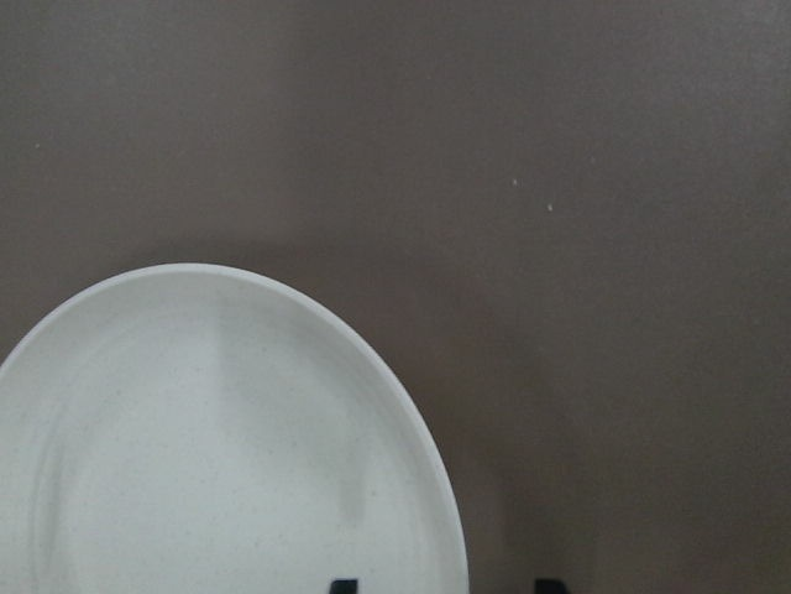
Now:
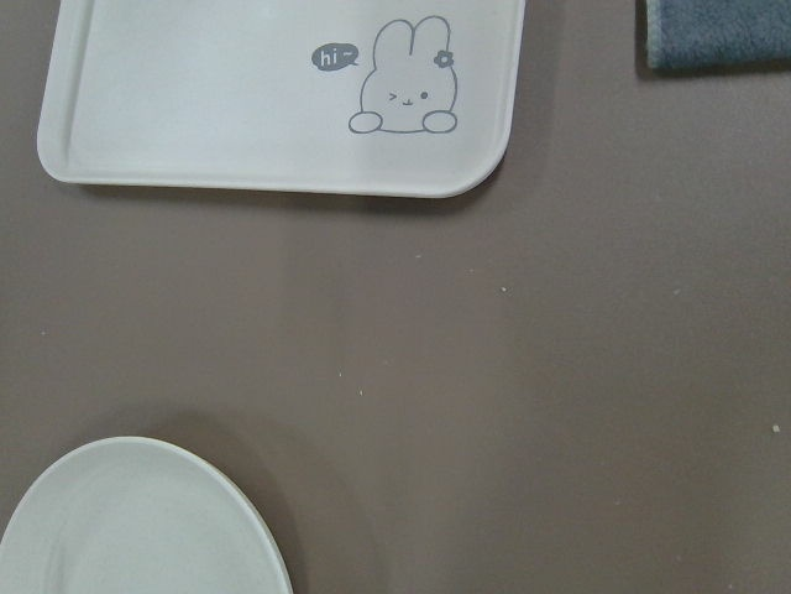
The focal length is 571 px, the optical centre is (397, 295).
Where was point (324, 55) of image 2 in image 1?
out of view
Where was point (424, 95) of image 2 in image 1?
out of view
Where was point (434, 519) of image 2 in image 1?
[677, 394]
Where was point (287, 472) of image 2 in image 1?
[424, 329]
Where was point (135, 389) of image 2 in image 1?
[178, 218]
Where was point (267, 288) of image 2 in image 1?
[395, 62]
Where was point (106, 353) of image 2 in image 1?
[134, 169]
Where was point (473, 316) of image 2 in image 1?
[750, 84]
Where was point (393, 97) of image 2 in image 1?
out of view
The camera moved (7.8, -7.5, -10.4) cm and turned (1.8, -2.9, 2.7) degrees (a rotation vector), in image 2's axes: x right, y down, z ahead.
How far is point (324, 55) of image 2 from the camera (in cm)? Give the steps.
In image 1: out of view, so can't triangulate
Depth by eye ~ 31.9 cm
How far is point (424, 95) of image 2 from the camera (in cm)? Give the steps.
In image 1: out of view, so can't triangulate
Depth by eye ~ 29.6 cm
